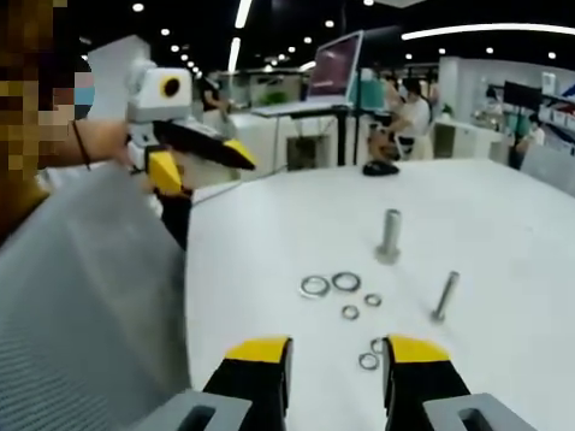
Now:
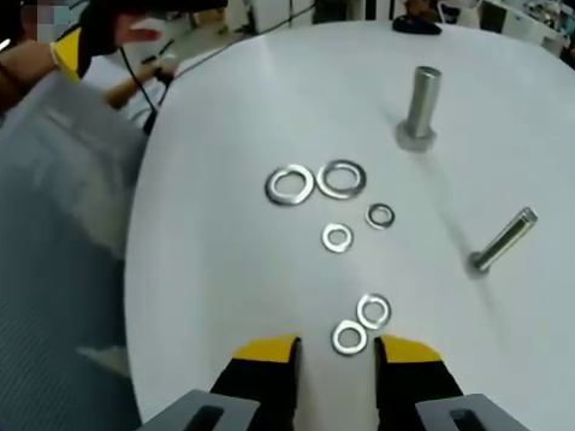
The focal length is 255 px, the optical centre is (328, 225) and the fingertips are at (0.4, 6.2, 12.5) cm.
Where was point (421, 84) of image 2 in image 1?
[389, 221]
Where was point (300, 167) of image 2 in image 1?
[317, 277]
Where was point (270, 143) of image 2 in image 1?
[289, 262]
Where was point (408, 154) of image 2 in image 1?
[384, 266]
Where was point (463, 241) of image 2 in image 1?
[426, 306]
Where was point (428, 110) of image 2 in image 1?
[395, 237]
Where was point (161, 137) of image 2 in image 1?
[198, 253]
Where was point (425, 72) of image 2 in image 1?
[391, 213]
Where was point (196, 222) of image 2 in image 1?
[250, 310]
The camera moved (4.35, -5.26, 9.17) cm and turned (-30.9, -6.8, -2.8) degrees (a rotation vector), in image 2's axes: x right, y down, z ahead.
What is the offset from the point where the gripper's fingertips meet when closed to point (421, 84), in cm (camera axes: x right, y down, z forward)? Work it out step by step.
In image 1: (389, 221)
Lens distortion: too large to triangulate
Depth by eye ≈ 14.5 cm
Right of the camera ≈ 6.3 cm
Down from the camera ≈ -9.5 cm
From the fingertips = (right, down, depth) - fingertips = (6.3, -9.5, 14.5) - (0.4, 6.2, 12.5) = (5.9, -15.7, 2.0) cm
Between the fingers? no
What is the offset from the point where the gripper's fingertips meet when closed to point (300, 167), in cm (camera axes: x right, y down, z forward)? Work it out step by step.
In image 1: (317, 277)
Lens distortion: small
Without the rotation = (317, 277) rotated by (30.9, 6.8, 2.8) degrees = (349, 135)
Parallax in x = 349 - 300 = 49 px
Pixels from centre = 349 - 328 = 21 px
Depth = (focal length * move right - pixels from centre * move ahead) / parallax = (255 * 4.35 - 21 * 9.17) / 49 = (1109.25 - 192.57) / 49 = 916.68 / 49 = 18.7 cm
Right of the camera = (x - centre x) * depth / focal length = (300 - 328) * 18.7 / 255 = -2.1 cm
Down from the camera = (y - centre y) * depth / focal length = (167 - 225) * 18.7 / 255 = -4.3 cm
From the fingertips = (right, down, depth) - fingertips = (-2.1, -4.3, 18.7) - (0.4, 6.2, 12.5) = (-2.5, -10.5, 6.2) cm
Between the fingers? no
